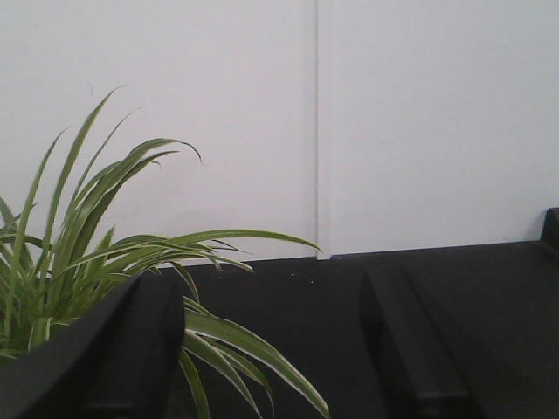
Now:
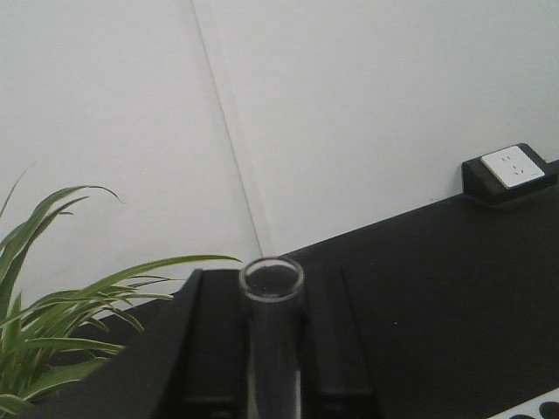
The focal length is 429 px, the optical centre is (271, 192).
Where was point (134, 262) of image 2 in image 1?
[195, 224]
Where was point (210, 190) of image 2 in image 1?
[283, 174]
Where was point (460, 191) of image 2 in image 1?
[537, 238]
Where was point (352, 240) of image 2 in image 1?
[412, 259]
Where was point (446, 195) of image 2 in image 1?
[521, 238]
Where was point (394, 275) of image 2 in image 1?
[452, 305]
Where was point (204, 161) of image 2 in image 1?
[286, 144]
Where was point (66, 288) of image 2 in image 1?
[129, 232]
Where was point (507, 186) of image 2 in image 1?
out of view
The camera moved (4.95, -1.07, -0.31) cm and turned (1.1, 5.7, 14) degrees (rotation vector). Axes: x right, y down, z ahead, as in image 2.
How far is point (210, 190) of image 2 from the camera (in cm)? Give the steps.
In image 1: (283, 174)
Lens distortion: small
With the camera's turn undone = (283, 174) rotated by (-1.1, -5.7, -14) degrees = (237, 185)
Parallax in x = 237 - 210 = 27 px
Pixels from centre = 237 - 271 = -34 px
Depth = (focal length · move right - pixels from centre · move ahead) / parallax = (429 · 4.95 - (-34) · (-0.31)) / 27 = (2123.55 - 10.54) / 27 = 2113.01 / 27 = 78.3 cm
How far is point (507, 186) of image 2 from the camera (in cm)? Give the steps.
In image 1: out of view, so can't triangulate
Estimated depth ≈ 83.4 cm
